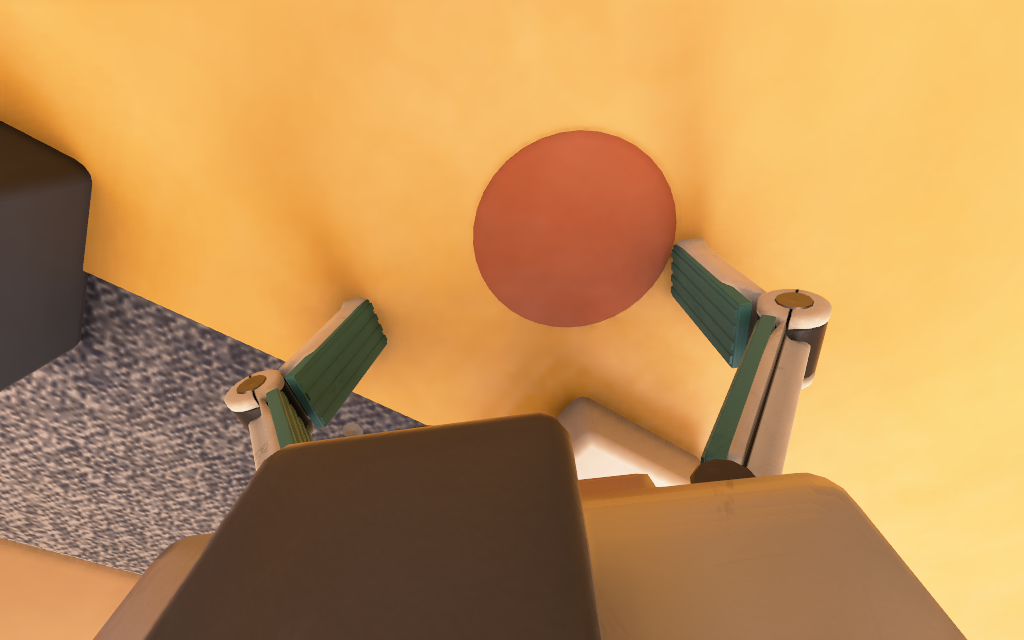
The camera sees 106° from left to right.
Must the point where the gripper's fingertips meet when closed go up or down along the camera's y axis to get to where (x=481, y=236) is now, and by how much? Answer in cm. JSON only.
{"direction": "up", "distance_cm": 2.1}

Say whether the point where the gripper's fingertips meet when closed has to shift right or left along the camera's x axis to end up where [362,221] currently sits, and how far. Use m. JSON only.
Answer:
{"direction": "left", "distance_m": 0.060}

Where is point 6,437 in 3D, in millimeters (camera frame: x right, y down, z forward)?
(-290, 67, 222)

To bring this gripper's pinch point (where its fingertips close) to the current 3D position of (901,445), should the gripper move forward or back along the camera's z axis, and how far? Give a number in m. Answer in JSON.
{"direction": "forward", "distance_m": 0.043}

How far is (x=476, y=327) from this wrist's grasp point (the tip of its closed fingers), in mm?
23

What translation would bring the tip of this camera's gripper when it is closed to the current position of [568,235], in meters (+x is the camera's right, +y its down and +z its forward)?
(0.021, -0.021, -0.021)

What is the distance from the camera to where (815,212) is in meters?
0.15

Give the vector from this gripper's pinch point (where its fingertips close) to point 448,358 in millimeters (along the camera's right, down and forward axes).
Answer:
(-32, 30, 12)

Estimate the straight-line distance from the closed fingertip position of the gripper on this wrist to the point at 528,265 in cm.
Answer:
1.8

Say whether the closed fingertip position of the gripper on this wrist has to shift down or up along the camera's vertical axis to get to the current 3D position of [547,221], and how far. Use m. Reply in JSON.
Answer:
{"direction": "up", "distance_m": 0.026}

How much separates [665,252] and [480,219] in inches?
2.95

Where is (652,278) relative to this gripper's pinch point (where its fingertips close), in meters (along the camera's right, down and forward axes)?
(0.057, -0.006, -0.011)

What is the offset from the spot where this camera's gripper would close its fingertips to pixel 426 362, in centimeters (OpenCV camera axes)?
(-4.2, 3.2, 1.4)

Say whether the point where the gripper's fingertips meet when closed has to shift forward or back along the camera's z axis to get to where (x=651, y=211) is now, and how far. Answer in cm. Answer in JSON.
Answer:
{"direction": "back", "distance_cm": 2.5}

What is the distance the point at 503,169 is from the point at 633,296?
75 millimetres

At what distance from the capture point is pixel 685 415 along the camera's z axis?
0.20 metres

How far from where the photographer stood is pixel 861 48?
4.83 inches

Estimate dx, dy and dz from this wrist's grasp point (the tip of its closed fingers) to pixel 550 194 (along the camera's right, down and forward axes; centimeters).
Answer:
(1.3, -3.5, -2.9)

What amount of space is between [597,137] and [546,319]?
0.244 ft

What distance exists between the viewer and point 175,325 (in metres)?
0.18
